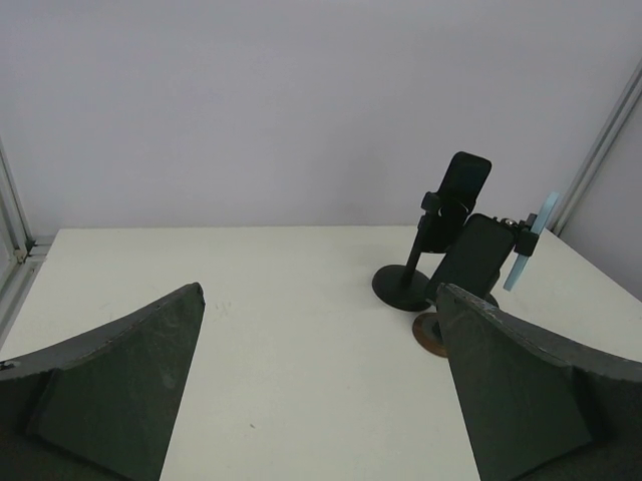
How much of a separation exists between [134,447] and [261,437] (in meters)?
0.39

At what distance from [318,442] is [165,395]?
1.263 ft

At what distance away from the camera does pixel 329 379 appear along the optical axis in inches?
20.65

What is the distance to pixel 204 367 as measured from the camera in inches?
20.11

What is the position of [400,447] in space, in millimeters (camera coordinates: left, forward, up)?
(-91, 460, -236)

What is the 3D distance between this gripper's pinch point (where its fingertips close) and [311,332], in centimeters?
45.4

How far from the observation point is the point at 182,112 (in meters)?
0.65

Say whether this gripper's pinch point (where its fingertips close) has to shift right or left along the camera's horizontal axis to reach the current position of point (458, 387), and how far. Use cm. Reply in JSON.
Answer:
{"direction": "right", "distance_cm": 4.6}

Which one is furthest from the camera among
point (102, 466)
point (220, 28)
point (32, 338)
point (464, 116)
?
point (464, 116)

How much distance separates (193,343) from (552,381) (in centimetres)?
11.1

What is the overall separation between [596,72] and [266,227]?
75.1 cm

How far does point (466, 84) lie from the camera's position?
74.6 cm

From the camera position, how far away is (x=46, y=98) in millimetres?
586

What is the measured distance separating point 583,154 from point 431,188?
391 millimetres

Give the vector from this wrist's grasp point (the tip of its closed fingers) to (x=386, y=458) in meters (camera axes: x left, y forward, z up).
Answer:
(-0.074, 0.297, -0.225)

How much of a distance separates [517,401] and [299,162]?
70.0 cm

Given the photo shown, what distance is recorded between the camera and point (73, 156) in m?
0.65

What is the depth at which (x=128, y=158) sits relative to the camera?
0.67 meters

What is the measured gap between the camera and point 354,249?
2.598 feet

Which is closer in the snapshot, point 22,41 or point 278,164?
point 22,41

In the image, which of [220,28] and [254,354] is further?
[220,28]

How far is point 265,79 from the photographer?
0.65 m

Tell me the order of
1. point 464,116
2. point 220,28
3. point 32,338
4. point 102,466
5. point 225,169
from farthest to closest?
point 464,116, point 225,169, point 220,28, point 32,338, point 102,466

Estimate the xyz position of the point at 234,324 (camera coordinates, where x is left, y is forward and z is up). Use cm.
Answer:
(13.1, 57.9, -11.4)

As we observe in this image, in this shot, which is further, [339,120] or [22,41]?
[339,120]

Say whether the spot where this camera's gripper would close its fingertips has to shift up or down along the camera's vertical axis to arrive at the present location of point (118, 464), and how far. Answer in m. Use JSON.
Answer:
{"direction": "down", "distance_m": 0.033}

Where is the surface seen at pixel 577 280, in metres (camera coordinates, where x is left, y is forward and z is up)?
(-0.535, 0.821, -0.070)
